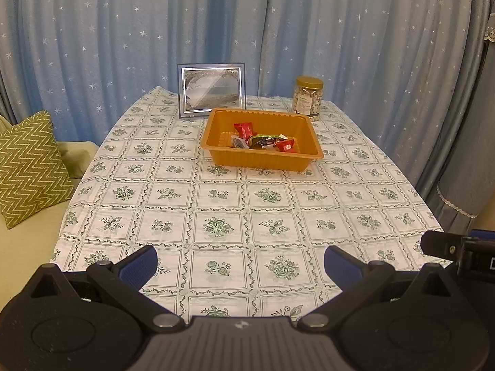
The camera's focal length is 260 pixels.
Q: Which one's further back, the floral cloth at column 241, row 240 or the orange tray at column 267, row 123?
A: orange tray
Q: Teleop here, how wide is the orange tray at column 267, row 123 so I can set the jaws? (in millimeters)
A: 270
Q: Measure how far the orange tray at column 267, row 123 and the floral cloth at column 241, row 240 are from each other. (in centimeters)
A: 38.5
